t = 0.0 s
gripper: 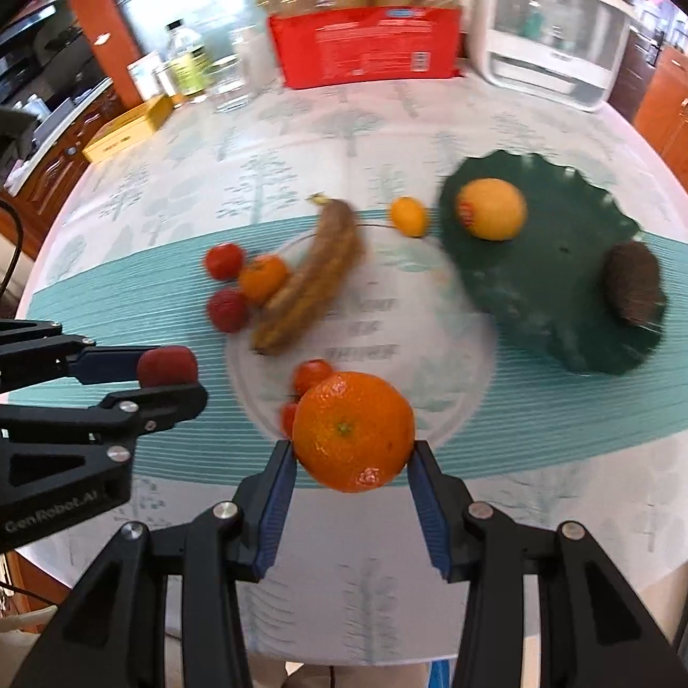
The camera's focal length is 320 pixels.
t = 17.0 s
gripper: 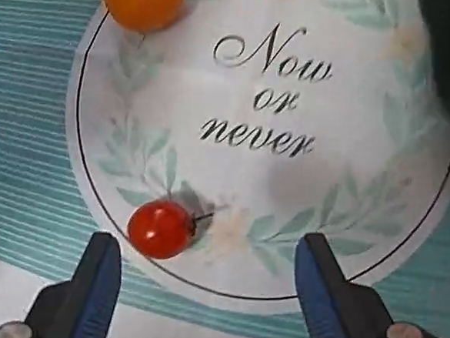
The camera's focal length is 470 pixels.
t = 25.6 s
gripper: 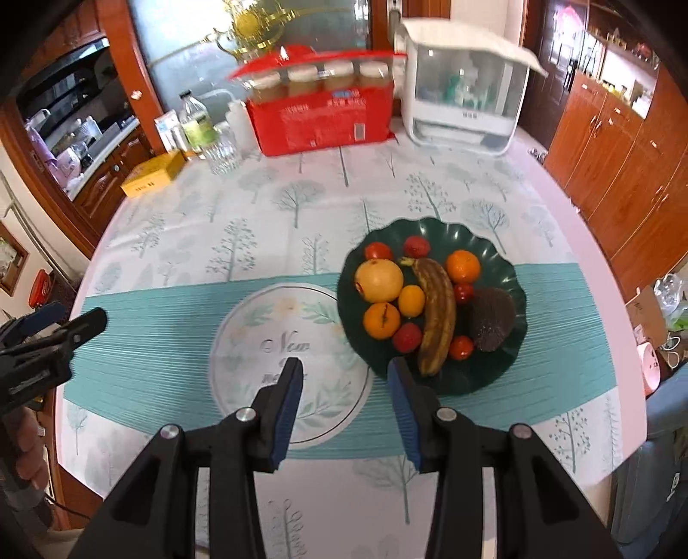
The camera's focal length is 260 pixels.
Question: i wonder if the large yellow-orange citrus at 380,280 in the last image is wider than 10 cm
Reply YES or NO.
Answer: NO

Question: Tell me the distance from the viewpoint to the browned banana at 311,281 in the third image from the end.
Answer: approximately 21.5 cm

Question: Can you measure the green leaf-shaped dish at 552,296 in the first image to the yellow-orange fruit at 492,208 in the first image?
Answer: approximately 8.6 cm

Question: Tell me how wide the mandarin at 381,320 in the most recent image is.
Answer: approximately 4.1 cm

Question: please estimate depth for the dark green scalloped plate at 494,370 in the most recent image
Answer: approximately 24.8 cm

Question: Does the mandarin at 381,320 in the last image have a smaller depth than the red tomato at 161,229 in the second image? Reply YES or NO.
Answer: NO

